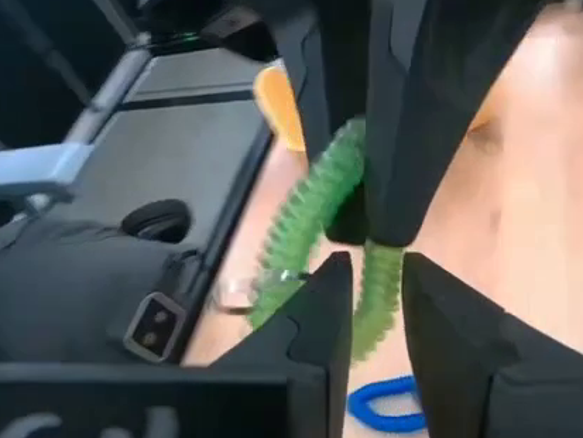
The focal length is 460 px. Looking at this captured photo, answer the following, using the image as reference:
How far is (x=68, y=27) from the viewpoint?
8.332ft

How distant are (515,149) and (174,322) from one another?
0.318 m

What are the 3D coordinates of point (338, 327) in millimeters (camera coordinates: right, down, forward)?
(7, 17, 71)

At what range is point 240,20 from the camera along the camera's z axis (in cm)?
17.2

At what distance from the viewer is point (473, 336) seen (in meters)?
0.066

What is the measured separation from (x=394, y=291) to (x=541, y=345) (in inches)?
1.85

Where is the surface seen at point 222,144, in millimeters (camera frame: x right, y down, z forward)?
(-317, -345, 2171)

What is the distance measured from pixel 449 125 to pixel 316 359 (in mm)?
67

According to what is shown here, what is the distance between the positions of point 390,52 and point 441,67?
0.042 ft

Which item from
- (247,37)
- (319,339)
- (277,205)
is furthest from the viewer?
(277,205)

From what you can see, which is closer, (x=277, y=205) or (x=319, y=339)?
(x=319, y=339)

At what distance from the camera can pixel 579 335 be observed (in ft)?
0.907

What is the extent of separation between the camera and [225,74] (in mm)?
2596

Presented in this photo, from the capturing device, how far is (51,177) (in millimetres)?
784

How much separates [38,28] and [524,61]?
258.0 centimetres

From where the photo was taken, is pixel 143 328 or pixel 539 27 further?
pixel 539 27

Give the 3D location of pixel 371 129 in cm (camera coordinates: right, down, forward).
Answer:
(1.8, -2.0, 10.1)

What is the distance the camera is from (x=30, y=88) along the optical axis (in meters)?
2.351

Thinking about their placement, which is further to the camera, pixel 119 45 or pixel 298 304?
pixel 119 45

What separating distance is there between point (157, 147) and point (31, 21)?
0.869 m

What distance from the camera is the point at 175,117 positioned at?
2.457m

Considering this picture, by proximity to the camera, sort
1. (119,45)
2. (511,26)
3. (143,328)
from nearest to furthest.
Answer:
(511,26), (143,328), (119,45)

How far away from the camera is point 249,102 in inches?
90.85
